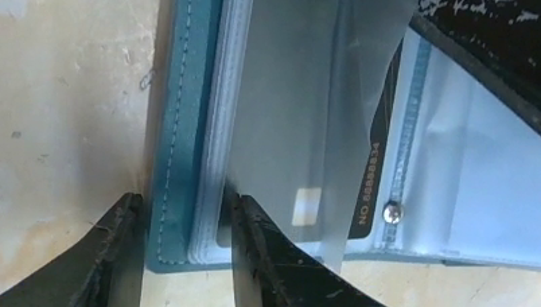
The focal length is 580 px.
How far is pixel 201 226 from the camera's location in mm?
156

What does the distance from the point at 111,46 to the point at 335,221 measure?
8.6 centimetres

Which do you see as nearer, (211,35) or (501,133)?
(211,35)

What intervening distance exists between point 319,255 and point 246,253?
0.234ft

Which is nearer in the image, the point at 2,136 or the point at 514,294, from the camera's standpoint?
the point at 2,136

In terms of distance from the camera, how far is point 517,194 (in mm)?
194

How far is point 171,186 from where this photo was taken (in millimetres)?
151

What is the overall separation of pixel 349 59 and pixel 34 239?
97mm

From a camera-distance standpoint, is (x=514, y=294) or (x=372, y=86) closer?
(x=372, y=86)

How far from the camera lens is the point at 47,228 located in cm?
14.0

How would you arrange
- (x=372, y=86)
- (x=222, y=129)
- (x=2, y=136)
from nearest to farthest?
(x=2, y=136)
(x=222, y=129)
(x=372, y=86)

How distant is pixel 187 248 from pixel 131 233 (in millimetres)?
44

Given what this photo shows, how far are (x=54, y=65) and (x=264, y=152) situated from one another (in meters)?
0.061

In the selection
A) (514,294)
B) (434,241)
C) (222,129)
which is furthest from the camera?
(514,294)

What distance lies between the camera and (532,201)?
195 millimetres

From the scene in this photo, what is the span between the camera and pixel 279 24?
0.153 meters

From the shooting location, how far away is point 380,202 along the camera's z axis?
0.186 metres

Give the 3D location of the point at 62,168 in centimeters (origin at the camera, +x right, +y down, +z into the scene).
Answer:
(-5.2, 0.4, 13.8)

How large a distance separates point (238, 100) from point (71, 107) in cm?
4.3

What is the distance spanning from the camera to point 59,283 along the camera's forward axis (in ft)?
0.276

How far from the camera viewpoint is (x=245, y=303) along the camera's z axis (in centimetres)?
11.3

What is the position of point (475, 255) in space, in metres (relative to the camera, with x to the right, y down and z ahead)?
(0.064, 0.032, 0.198)

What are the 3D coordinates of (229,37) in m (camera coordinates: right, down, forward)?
(-0.011, -0.030, 0.146)
